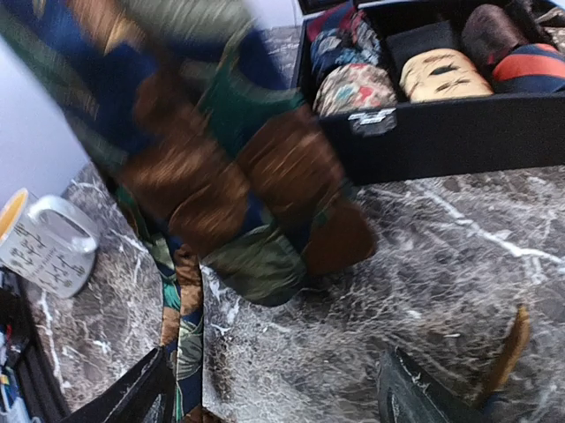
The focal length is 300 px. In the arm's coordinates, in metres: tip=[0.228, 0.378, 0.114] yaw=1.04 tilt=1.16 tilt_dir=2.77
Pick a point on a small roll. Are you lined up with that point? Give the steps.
Small roll: pixel (442, 74)
Where the gripper would land if lowered straight down: (331, 388)
Gap right in the image ≈ 0.128 m
Gap up in the image ≈ 0.179 m
Image right, in the arm's axes = (cos(yaw), sin(yaw)) = (cos(1.04), sin(1.04)) = (0.506, 0.862)
Image up, in the arm's axes = (-sin(yaw), cos(yaw)) = (-0.862, 0.506)
Move = gap right × image right + gap up × image up = 0.128 × (0.506, 0.862) + 0.179 × (-0.862, 0.506) = (-0.090, 0.201) m
Goal = tip + move = (0.228, 0.378) + (-0.090, 0.201) = (0.138, 0.579) m
Distance to move = √((-0.090)² + 0.201²) = 0.220 m
Lined up (within 0.02 m)? 0.220 ≥ 0.02, so no
